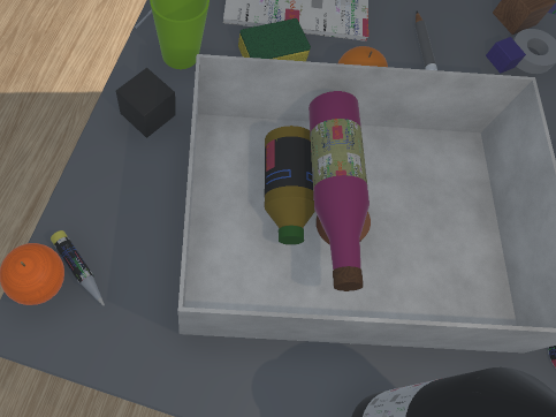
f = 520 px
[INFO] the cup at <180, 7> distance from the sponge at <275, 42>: 140 millimeters
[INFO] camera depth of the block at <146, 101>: 637 millimeters
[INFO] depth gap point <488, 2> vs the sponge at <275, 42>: 139 millimeters
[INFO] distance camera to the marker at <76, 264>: 575 millimeters
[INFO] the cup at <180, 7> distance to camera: 696 millimeters
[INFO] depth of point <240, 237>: 639 millimeters
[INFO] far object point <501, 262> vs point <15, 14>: point <15, 14>
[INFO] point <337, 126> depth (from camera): 606 millimeters
